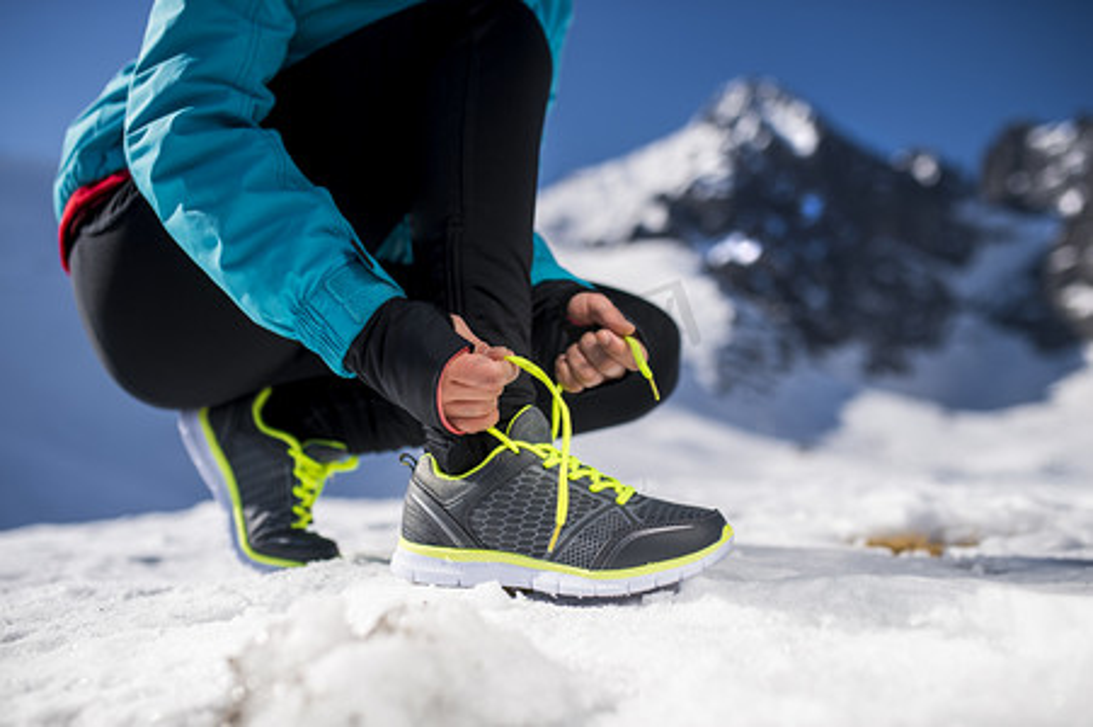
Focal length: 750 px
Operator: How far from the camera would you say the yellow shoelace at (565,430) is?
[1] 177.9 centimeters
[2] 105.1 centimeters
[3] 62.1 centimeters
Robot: [3] 62.1 centimeters
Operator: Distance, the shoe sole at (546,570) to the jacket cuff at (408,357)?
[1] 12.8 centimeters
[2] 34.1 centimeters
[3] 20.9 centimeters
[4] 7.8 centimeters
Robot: [3] 20.9 centimeters
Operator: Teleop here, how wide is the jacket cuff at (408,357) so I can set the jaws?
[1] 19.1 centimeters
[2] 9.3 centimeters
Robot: [2] 9.3 centimeters
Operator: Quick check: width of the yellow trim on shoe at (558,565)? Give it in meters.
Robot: 0.008 meters
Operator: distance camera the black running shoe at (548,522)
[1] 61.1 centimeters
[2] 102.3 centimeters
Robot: [1] 61.1 centimeters
